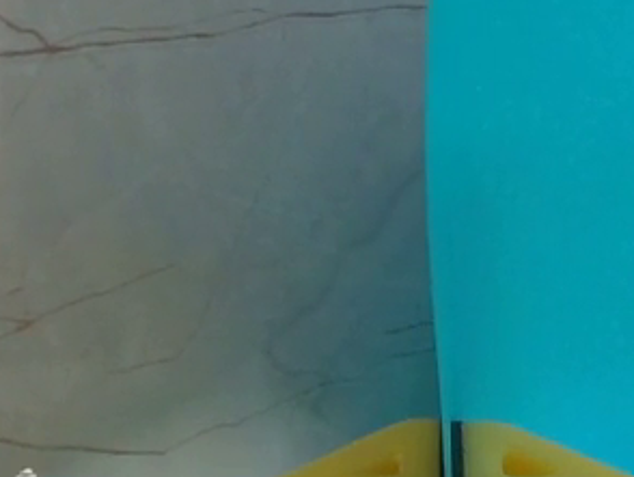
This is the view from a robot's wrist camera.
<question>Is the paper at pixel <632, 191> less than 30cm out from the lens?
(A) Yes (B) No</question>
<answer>A</answer>
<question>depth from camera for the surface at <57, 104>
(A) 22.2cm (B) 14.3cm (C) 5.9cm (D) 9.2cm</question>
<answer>D</answer>
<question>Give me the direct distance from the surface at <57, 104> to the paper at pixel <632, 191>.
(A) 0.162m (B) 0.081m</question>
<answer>B</answer>
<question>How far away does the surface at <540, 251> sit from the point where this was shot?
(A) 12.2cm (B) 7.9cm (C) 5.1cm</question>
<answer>A</answer>
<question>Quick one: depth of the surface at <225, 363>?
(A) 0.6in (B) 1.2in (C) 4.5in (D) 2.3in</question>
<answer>C</answer>
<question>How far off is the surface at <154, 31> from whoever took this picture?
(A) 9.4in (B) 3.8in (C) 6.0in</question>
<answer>B</answer>
